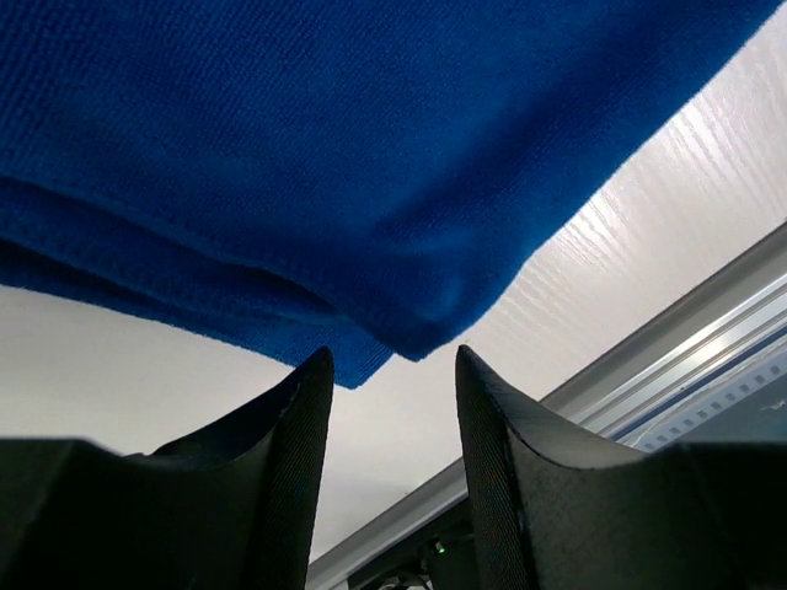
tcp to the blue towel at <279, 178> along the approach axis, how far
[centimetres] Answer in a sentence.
Along the gripper's pointing direction, the blue towel at <279, 178> lies ahead of the fingertips by 1.4 centimetres.
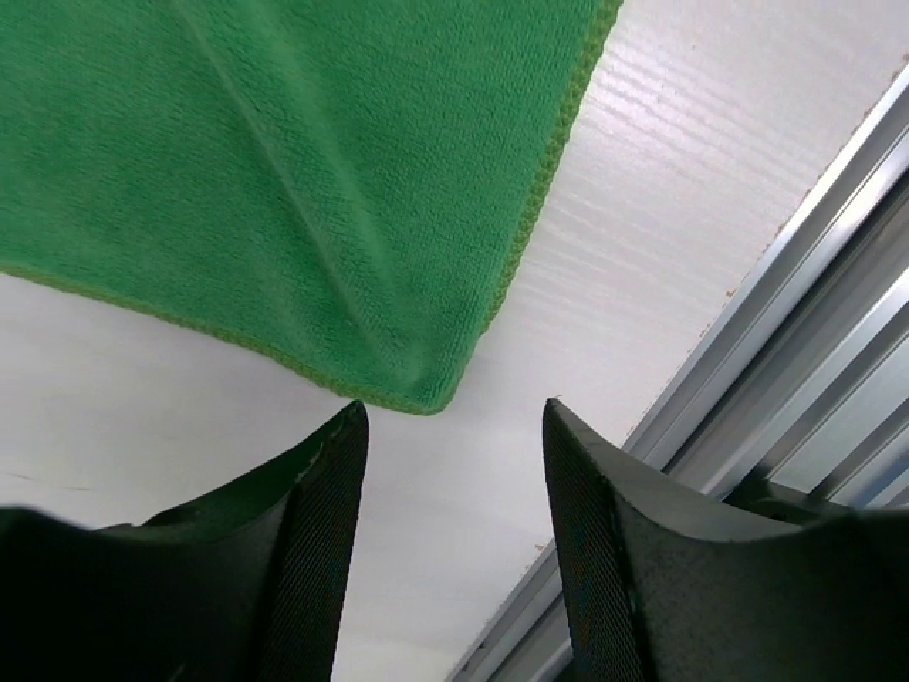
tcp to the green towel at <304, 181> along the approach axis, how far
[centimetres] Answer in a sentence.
Along the gripper's pointing direction, the green towel at <304, 181> lies ahead of the fingertips by 4.3 centimetres.
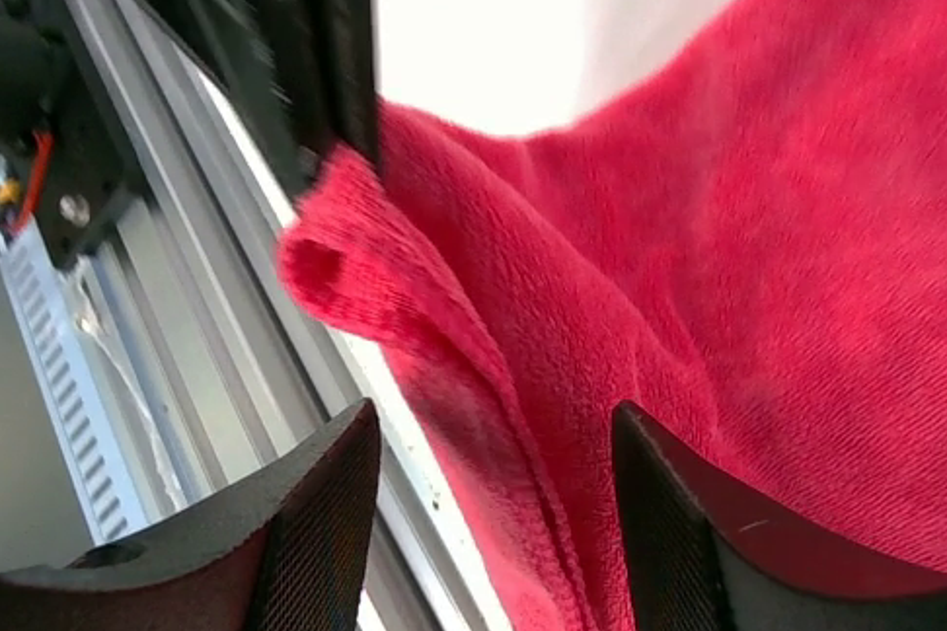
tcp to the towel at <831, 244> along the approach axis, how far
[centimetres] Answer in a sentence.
Along the gripper's pointing direction, the towel at <831, 244> lies ahead of the fingertips by 5.4 centimetres.
